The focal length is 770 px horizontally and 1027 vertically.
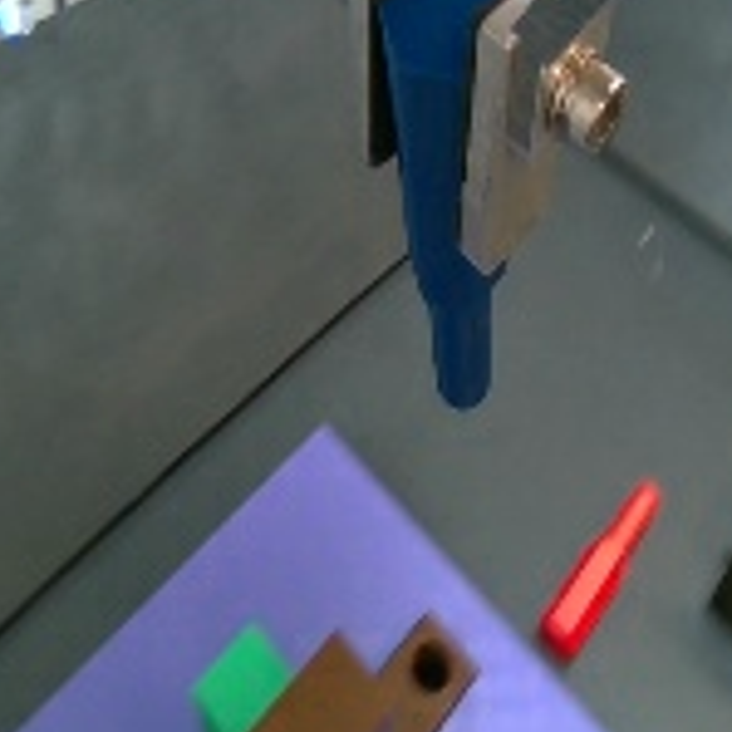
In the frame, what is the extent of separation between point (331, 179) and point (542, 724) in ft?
1.012

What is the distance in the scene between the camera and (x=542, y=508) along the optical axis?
0.475m

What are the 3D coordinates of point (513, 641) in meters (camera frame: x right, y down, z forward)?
(0.071, 0.099, 0.372)

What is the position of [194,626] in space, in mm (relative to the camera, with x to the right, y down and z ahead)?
(-81, 92, 372)

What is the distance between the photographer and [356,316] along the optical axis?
0.553 meters

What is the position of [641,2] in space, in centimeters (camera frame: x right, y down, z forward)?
(23.7, -23.5, 64.1)

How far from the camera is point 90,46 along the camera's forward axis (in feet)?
1.464

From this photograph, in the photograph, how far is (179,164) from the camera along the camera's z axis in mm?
478

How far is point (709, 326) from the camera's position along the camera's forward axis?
55.8 cm

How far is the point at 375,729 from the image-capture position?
271 mm

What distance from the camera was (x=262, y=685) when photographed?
11.89 inches

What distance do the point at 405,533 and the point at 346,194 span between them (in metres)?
0.216

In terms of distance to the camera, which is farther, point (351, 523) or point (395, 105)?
point (351, 523)

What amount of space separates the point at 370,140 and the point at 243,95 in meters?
0.378

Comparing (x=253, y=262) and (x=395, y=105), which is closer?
(x=395, y=105)

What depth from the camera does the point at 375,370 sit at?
52.8 cm

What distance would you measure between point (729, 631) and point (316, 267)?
30.9 cm

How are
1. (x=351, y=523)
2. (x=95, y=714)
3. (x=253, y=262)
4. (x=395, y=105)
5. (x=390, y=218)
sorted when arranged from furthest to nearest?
(x=390, y=218) > (x=253, y=262) > (x=351, y=523) > (x=95, y=714) > (x=395, y=105)

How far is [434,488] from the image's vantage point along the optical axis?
48.0 centimetres

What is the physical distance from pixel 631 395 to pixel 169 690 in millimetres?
333

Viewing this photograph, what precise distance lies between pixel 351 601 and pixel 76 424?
180 mm

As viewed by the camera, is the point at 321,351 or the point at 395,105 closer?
the point at 395,105

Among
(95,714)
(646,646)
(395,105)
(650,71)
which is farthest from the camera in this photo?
(650,71)
